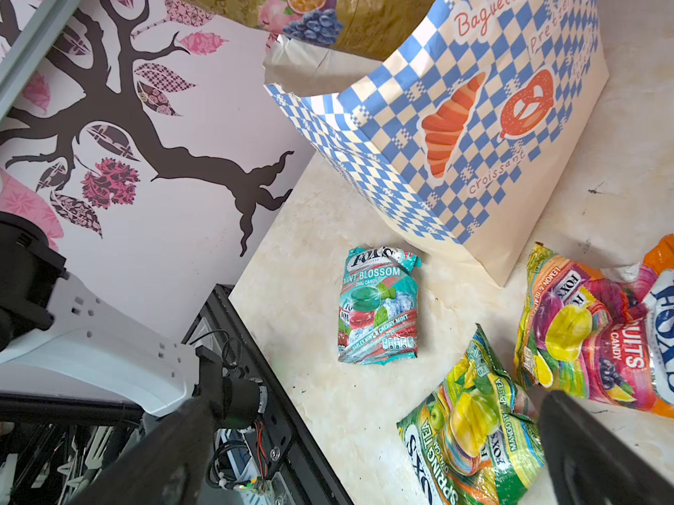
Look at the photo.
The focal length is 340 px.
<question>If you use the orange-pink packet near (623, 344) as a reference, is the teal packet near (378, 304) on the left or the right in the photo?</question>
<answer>left</answer>
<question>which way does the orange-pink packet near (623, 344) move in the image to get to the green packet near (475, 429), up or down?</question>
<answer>down</answer>
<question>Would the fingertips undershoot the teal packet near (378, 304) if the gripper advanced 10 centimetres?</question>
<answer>yes</answer>
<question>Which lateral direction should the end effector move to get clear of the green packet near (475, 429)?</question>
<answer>left</answer>
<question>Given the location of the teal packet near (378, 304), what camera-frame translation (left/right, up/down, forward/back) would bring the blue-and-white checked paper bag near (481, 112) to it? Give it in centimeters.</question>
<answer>7.2 to the left, 17.4 down, 17.9 forward</answer>
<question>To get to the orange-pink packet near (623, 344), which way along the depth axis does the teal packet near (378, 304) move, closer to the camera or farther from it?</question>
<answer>closer</answer>
